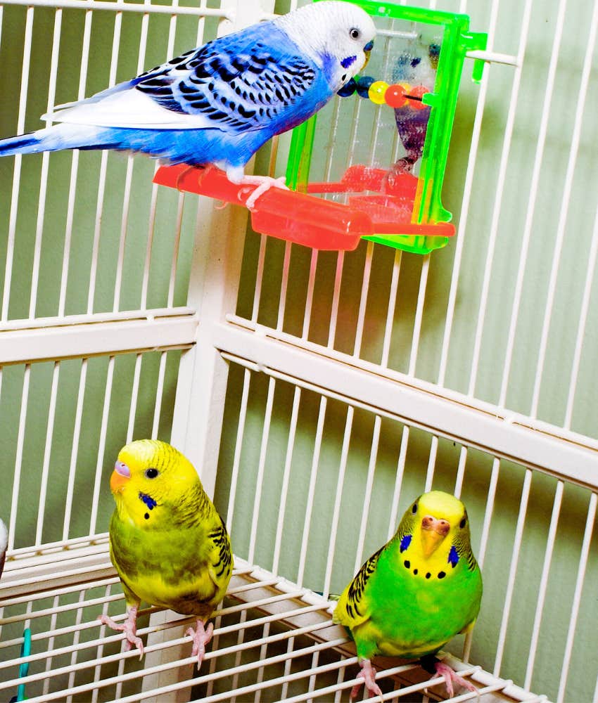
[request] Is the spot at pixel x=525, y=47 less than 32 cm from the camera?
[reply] no
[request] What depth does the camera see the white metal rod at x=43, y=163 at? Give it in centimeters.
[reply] 70.4
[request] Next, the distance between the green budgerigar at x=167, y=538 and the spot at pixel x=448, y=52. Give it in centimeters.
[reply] 26.3
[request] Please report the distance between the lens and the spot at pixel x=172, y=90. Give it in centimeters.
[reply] 65.4
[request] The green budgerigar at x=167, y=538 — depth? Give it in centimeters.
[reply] 65.0
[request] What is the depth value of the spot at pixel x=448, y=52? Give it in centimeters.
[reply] 66.9
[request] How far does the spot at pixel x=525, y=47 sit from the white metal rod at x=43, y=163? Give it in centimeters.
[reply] 24.5
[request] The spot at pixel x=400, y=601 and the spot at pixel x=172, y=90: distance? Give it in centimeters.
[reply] 25.7
